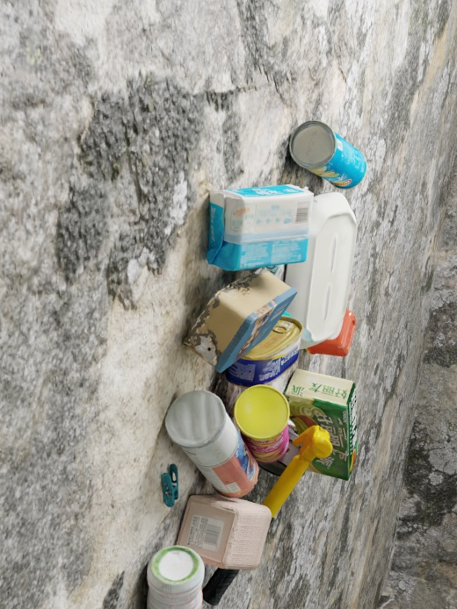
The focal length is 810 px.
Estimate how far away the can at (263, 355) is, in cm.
110.3
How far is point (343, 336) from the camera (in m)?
1.40
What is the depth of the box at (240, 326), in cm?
98.6
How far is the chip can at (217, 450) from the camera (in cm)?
101.0
